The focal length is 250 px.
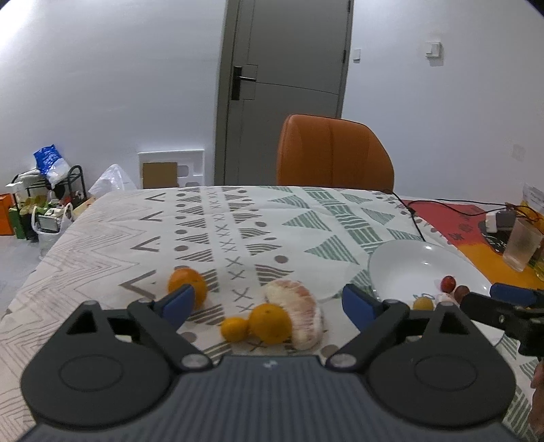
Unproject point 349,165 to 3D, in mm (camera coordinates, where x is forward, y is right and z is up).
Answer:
(863, 288, 222)

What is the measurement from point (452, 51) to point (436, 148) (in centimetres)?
48.3

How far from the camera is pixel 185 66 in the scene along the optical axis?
1301 mm

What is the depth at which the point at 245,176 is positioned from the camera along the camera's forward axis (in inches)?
69.08

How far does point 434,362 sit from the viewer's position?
50mm

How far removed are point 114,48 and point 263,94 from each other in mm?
1087

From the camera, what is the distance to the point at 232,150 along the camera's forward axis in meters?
1.649

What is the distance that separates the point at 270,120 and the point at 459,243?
1.452 m

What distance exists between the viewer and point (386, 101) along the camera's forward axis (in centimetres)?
120.4

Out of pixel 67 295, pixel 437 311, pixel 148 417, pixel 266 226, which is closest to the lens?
pixel 148 417

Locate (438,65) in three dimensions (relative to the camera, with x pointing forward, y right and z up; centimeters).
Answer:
(77.8, 76.8, 73.5)

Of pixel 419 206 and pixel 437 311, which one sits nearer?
pixel 437 311

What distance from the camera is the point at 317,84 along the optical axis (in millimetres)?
1543

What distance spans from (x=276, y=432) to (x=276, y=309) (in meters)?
0.176

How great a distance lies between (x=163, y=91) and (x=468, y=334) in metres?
1.741

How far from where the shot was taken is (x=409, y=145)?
108.8 centimetres

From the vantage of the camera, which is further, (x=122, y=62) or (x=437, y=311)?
(x=122, y=62)

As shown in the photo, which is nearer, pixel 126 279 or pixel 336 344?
pixel 336 344

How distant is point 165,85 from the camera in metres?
1.330

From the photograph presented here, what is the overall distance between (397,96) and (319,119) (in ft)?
2.191

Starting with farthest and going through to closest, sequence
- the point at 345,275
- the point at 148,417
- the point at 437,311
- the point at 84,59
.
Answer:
the point at 84,59, the point at 345,275, the point at 437,311, the point at 148,417

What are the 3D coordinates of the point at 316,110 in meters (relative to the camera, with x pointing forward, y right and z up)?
(1.635, 0.329, 0.822)

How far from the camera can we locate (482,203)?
70.5 cm
